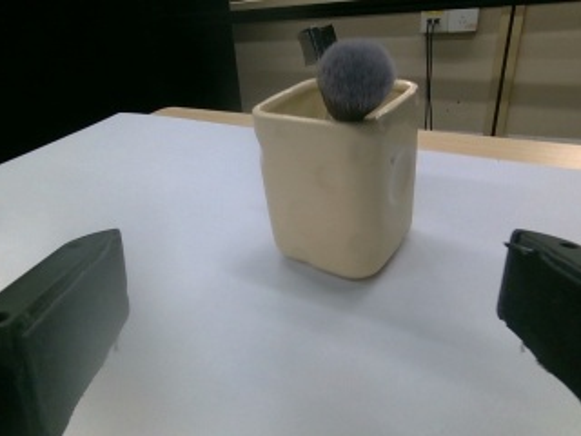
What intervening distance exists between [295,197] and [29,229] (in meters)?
0.284

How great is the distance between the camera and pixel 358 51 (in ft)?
0.562

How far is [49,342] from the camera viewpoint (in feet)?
0.202

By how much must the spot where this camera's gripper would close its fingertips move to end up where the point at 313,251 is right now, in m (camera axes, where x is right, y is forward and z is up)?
(0.010, 0.145, -0.015)

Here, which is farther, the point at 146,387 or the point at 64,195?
the point at 64,195

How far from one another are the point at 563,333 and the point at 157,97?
1.240 m

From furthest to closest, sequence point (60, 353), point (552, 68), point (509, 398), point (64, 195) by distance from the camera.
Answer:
point (552, 68) → point (64, 195) → point (509, 398) → point (60, 353)

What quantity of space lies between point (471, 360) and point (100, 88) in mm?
1075

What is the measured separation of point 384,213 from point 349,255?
0.032 metres

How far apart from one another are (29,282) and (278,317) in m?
0.185

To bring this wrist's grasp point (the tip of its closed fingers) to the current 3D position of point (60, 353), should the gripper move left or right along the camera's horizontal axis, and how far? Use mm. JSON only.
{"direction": "left", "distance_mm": 43}

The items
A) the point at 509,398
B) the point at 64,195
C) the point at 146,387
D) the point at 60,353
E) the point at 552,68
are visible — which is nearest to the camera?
the point at 60,353

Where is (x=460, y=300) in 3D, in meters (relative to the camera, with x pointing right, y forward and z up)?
(0.099, 0.235, -0.048)

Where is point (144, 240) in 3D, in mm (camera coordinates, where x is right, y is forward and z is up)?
(-123, 328, -19)

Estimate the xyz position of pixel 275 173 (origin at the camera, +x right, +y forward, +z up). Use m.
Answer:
(-0.010, 0.241, 0.027)

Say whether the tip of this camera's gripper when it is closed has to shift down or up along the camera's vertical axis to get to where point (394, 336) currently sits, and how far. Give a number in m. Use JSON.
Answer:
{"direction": "down", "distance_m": 0.059}

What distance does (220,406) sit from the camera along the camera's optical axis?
0.195 m

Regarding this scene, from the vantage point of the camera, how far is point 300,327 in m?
0.231

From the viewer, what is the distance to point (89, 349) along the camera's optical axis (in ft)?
0.238

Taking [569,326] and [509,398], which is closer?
[569,326]

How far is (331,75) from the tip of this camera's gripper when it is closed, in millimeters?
93

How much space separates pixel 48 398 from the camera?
0.061 meters

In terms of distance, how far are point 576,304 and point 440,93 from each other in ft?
4.854

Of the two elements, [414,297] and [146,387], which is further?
[414,297]

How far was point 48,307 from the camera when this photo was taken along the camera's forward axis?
0.202 feet

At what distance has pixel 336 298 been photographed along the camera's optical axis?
0.810ft

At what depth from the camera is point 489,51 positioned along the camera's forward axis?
126.3 cm
